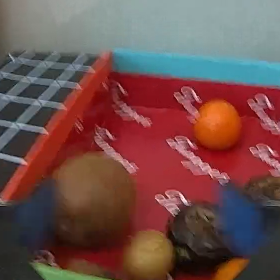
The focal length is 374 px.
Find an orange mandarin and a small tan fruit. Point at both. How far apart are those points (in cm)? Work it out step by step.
Orange mandarin: pixel (217, 124), depth: about 28.9 cm
Small tan fruit: pixel (149, 256), depth: about 17.8 cm
Gap in the image plane: about 8.2 cm
Depth gap = 28.9 - 17.8 = 11.1 cm
Total distance = sqrt(gap in the image plane^2 + depth gap^2) = sqrt(8.2^2 + 11.1^2) = 13.8 cm
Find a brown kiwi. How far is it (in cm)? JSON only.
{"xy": [94, 201], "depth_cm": 19.2}
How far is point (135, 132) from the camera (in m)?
0.33
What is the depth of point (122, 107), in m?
0.36
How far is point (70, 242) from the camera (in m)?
0.20
